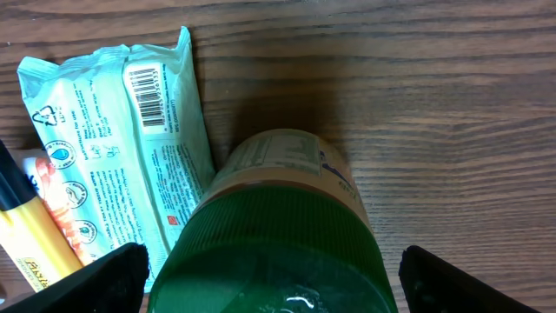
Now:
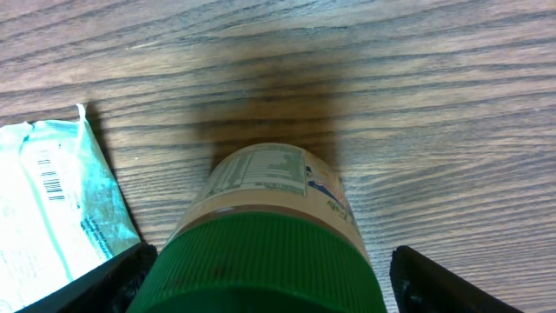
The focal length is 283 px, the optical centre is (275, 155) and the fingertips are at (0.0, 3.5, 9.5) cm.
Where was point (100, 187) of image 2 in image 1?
[192, 116]
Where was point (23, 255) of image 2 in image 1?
[114, 177]
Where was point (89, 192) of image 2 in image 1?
[185, 117]
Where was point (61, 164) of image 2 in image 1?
[164, 85]
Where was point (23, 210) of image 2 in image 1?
[118, 133]
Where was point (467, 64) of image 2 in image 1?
out of view
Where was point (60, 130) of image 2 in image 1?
[160, 53]
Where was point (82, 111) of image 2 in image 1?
[185, 34]
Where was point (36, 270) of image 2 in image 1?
[124, 195]
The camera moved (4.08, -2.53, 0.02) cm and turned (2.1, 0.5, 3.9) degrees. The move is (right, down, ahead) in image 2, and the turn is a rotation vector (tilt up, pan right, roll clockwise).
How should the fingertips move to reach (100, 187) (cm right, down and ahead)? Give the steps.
Match in image 1: (192, 116)
Lens distortion: small
Without the rotation = (192, 116) rotated by (-2.1, -0.5, -3.9) degrees = (188, 132)
Disparity in x = 188 − 100 = 88 px
Pixels from centre = 188 − 275 = -87 px
Depth = (focal length × move right − pixels from centre × move ahead) ÷ disparity = (283 × 4.08 − (-87) × 0.02) ÷ 88 = (1154.64 − (-1.74)) ÷ 88 = 1156.38 ÷ 88 = 13.1 cm
Right of the camera = (x − centre x) × depth ÷ focal length = (100 − 275) × 13.1 ÷ 283 = -8.1 cm
Down from the camera = (y − centre y) × depth ÷ focal length = (187 − 155) × 13.1 ÷ 283 = 1.5 cm
From the fingertips = (right, down, depth) − fingertips = (-8.1, 1.5, 13.1) − (0.0, 3.5, 9.5) = (-8.1, -2.0, 3.6) cm
Is that point where the fingertips would close? no
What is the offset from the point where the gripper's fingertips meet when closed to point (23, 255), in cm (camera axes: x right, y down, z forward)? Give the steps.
Match in image 1: (114, 177)
Lens distortion: small
Without the rotation = (114, 177) rotated by (-2.1, -0.5, -3.9) degrees = (112, 199)
Disparity in x = 112 − 23 = 89 px
Pixels from centre = 112 − 275 = -163 px
Depth = (focal length × move right − pixels from centre × move ahead) ÷ disparity = (283 × 4.08 − (-163) × 0.02) ÷ 89 = (1154.64 − (-3.26)) ÷ 89 = 1157.9 ÷ 89 = 13.0 cm
Right of the camera = (x − centre x) × depth ÷ focal length = (23 − 275) × 13.0 ÷ 283 = -11.6 cm
Down from the camera = (y − centre y) × depth ÷ focal length = (255 − 155) × 13.0 ÷ 283 = 4.6 cm
From the fingertips = (right, down, depth) − fingertips = (-11.6, 4.6, 13.0) − (0.0, 3.5, 9.5) = (-11.6, 1.1, 3.5) cm
Is that point where the fingertips would close? no
